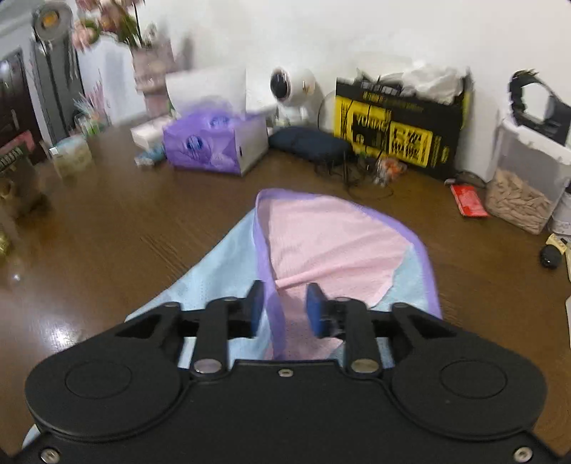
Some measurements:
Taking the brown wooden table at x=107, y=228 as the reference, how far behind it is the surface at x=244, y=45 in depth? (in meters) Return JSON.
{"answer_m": 0.228}
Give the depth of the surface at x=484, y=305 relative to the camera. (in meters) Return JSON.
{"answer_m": 0.181}
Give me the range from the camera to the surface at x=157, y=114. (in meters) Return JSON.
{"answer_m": 0.685}
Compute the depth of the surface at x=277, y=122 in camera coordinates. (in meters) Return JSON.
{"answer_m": 0.493}
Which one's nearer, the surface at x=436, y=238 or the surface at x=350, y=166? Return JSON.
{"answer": "surface at x=436, y=238"}
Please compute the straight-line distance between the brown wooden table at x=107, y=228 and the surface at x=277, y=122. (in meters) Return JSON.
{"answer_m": 0.357}
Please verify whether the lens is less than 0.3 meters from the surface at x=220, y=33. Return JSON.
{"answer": false}
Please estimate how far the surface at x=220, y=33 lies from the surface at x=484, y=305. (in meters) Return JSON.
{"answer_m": 0.754}
